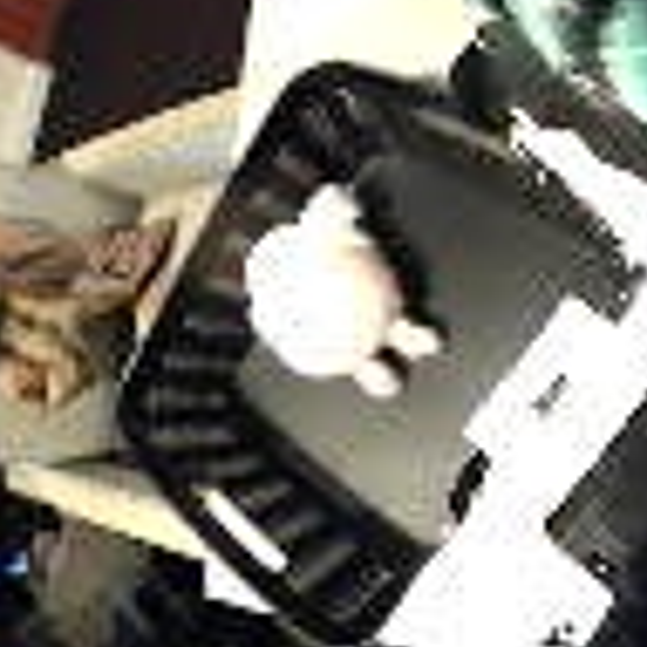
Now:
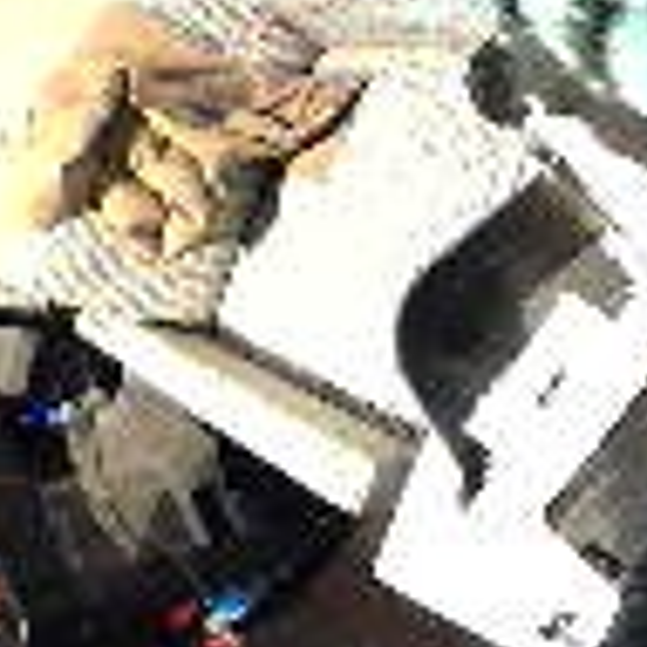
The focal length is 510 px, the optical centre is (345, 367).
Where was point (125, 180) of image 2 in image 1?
[6, 355]
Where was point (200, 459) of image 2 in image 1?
[138, 569]
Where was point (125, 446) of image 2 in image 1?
[75, 576]
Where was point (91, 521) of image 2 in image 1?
[56, 641]
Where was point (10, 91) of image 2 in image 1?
out of view
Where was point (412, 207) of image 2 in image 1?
hidden
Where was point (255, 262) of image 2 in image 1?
hidden
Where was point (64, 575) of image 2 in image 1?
out of view
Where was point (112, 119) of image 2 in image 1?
out of view
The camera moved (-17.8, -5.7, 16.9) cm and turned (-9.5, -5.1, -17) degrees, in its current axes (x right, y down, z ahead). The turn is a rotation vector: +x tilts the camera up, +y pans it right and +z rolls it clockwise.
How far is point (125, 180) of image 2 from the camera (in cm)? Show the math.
Match in image 1: (6, 355)
Lens distortion: too large to triangulate
Depth by eye ≈ 74.3 cm
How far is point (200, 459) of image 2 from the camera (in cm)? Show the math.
Match in image 1: (138, 569)
Lens distortion: too large to triangulate
Depth by eye ≈ 106.3 cm
